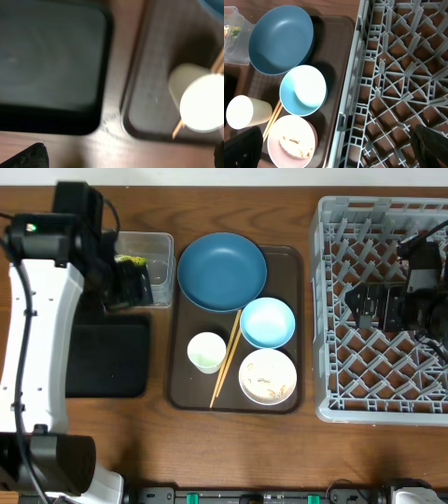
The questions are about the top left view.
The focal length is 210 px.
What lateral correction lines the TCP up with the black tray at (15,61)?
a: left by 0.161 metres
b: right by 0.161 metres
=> a
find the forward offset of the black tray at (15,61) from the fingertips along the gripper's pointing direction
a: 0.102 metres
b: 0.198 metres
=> b
